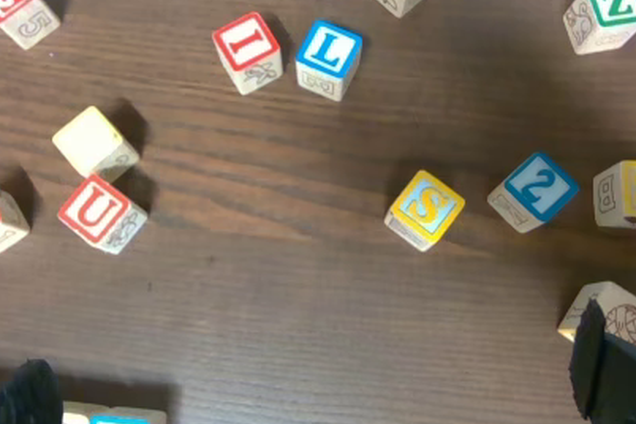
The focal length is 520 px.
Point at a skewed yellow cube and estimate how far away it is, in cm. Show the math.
Position in the image: (426, 209)
Opposite edges: (402, 194), (447, 229)
Size in the image = sqrt((447 - 402)**2 + (229 - 194)**2) = 57 px
Actual size ~ 2.9 cm
Distance = focal length * actual size / size in the image = 520 * 2.9 / 57 = 26.5 cm
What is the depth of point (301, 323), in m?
0.287
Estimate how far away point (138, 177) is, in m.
0.310
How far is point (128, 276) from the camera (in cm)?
29.6
